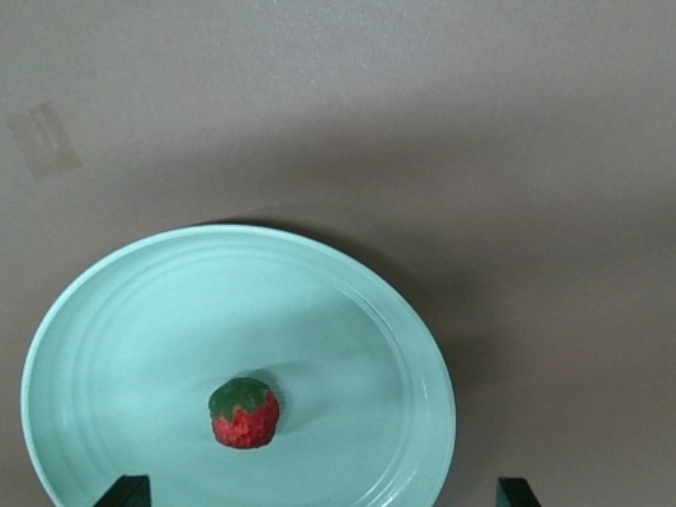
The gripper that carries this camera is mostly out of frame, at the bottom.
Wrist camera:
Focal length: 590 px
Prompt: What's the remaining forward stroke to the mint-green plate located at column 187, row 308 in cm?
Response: 11.2 cm.

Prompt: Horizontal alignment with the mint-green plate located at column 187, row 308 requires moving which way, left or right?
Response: Left.

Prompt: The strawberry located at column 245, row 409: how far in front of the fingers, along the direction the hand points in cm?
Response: 9.5 cm.

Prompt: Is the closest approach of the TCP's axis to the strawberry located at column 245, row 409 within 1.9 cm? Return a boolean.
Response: False

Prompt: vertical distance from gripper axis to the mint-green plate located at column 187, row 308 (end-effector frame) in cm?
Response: 3.4 cm up.

